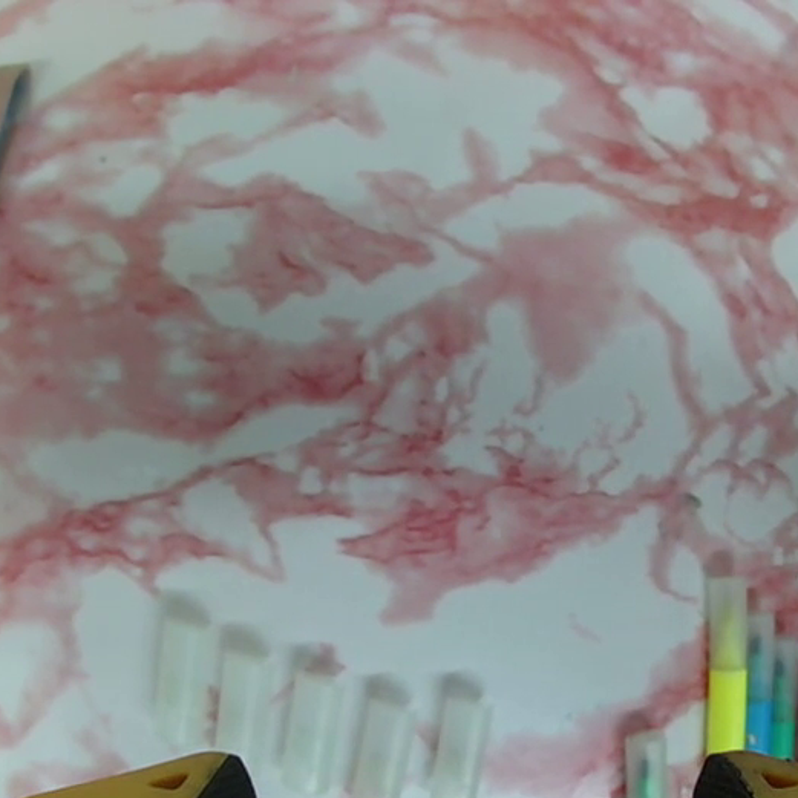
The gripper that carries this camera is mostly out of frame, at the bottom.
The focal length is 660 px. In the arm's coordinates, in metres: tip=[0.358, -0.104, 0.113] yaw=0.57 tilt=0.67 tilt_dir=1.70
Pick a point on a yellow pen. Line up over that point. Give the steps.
Yellow pen: at (725, 593)
Going straight down, the gripper lands at: (367, 670)
Error right in the picture ≈ 0.133 m
Error up in the picture ≈ 0.020 m
Picture right, in the arm's axes = (cos(yaw), sin(yaw)) = (cos(0.57), sin(0.57)) = (0.842, 0.540)
Picture up, in the arm's axes = (-sin(yaw), cos(yaw)) = (-0.540, 0.842)
Move = error right × picture right + error up × picture up = 0.133 × (0.842, 0.540) + 0.020 × (-0.540, 0.842) = (0.101, 0.089) m
Target = tip + move = (0.358, -0.104) + (0.101, 0.089) = (0.459, -0.015) m
Length of the move = √(0.101² + 0.089²) = 0.135 m
Already lined up (within 0.02 m)? 0.135 ≥ 0.02, so no
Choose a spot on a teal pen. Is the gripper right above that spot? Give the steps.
Teal pen: at (644, 748)
Going straight down, the gripper lands at: (367, 670)
Error right in the picture ≈ 0.097 m
Error up in the picture ≈ -0.035 m
Picture right, in the arm's axes = (cos(yaw), sin(yaw)) = (cos(0.57), sin(0.57)) = (0.842, 0.540)
Picture up, in the arm's axes = (-sin(yaw), cos(yaw)) = (-0.540, 0.842)
Move = error right × picture right + error up × picture up = 0.097 × (0.842, 0.540) + (-0.035) × (-0.540, 0.842) = (0.101, 0.023) m
Target = tip + move = (0.358, -0.104) + (0.101, 0.023) = (0.459, -0.081) m
Length of the move = √(0.101² + 0.023²) = 0.104 m
Lined up (within 0.02 m)? 0.104 ≥ 0.02, so no
